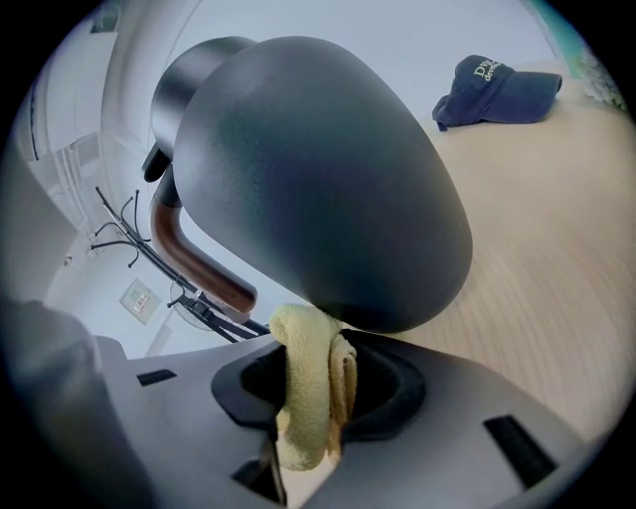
Prompt: Compute the depth of pixel (344, 339) in camera coordinates.
Response: 72 millimeters

Prompt: Compute the depth of pixel (250, 306) in camera coordinates.
Response: 112 millimeters

Prompt: Compute the depth of pixel (237, 284) in camera coordinates.
Response: 106 millimeters

Prompt: Compute the depth of pixel (242, 336) in camera coordinates.
Response: 584 millimeters

Prompt: Compute the depth of pixel (244, 275) in camera coordinates.
Response: 1491 millimeters

Prompt: Compute the depth of pixel (408, 369) in camera coordinates.
Response: 40 millimeters

Prompt: Camera-to-pixel (324, 337) range?
Response: 64 millimeters

